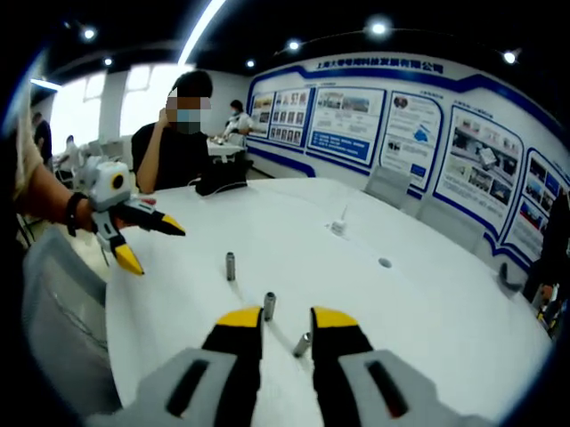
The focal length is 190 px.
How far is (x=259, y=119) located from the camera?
12.529 ft

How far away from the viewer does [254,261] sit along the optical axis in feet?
1.210

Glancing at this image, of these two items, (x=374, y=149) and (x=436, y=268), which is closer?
(x=436, y=268)

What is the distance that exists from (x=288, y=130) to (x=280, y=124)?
25.1 cm

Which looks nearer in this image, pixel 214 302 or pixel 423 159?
pixel 214 302

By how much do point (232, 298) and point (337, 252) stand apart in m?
0.278

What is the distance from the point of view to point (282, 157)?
135.64 inches

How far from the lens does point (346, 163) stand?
238.7 cm

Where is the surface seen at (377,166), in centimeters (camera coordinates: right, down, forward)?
(98.3, -58.8, 184.4)

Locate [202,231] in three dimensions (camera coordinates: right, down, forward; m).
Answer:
(-0.211, 0.029, 0.428)

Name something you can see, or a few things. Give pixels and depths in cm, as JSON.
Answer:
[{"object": "pins", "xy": [268, 306], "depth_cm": 23.5}, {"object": "person", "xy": [183, 143], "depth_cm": 61.9}]

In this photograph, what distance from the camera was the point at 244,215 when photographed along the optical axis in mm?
544

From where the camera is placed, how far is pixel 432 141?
55.45 inches

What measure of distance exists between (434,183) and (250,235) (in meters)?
1.988

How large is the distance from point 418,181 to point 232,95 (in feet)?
14.743

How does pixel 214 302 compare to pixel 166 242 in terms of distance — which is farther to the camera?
pixel 166 242

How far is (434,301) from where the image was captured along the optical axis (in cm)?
30.9

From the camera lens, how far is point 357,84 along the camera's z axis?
1.897m
